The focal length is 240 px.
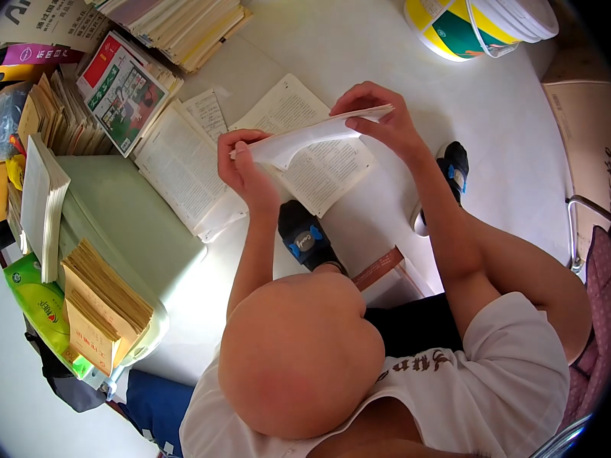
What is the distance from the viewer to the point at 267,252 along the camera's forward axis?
377mm

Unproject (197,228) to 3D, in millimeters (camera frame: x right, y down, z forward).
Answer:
(-309, -2, 621)

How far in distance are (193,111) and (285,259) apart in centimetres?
50.1

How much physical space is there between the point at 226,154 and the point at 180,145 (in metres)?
0.384

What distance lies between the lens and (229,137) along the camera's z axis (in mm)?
271

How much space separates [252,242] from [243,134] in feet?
0.544

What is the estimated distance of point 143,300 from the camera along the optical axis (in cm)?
31.1

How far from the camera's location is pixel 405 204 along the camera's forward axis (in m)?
0.608

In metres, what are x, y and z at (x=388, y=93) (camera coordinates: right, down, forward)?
(0.116, -0.181, 0.264)

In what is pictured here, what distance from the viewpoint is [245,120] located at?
0.533 metres

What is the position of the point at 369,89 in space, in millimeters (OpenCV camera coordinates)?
(90, -185, 266)

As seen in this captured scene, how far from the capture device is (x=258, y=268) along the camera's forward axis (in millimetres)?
371

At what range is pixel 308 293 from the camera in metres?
0.209

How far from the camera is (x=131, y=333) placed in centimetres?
28.0

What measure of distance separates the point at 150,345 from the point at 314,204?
517mm

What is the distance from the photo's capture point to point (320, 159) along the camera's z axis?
56.3 centimetres
